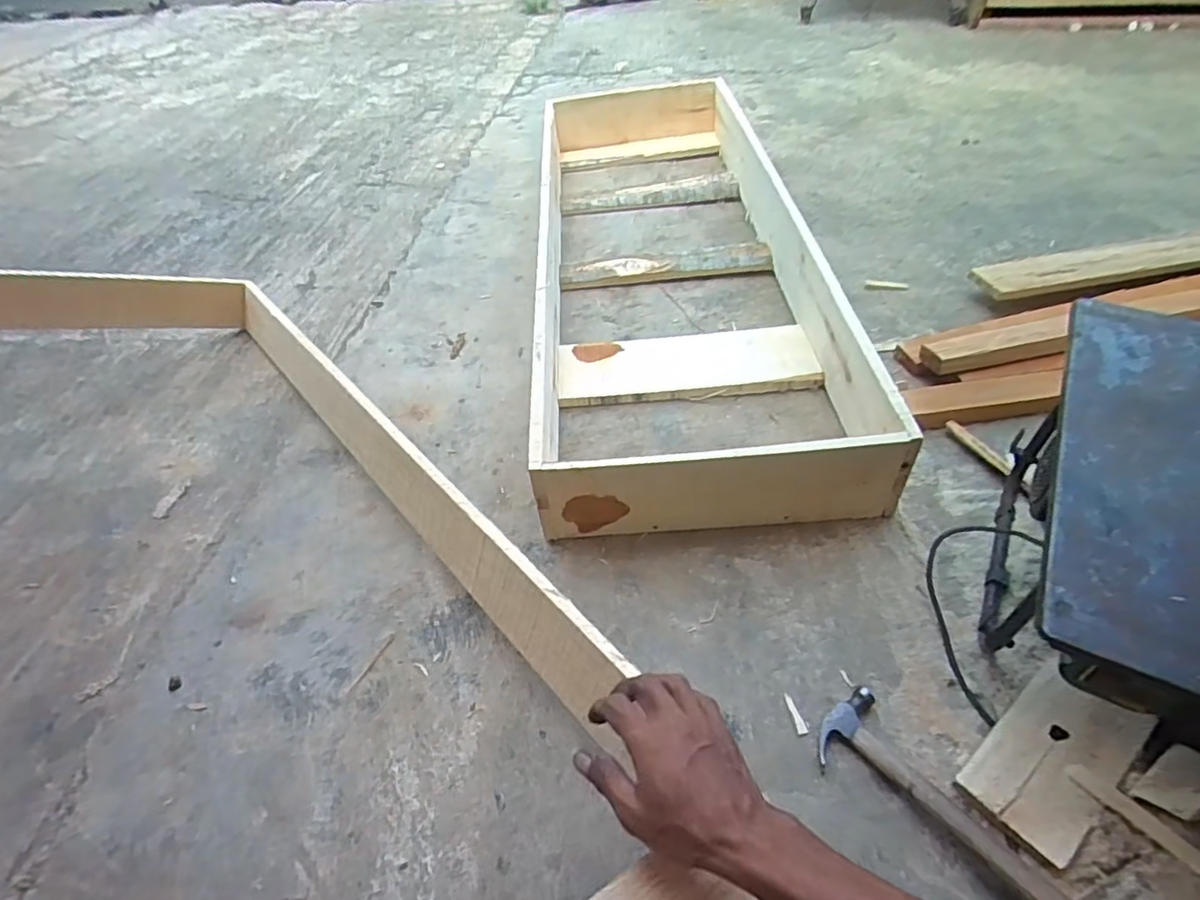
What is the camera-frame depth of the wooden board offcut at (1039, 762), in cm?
60.9
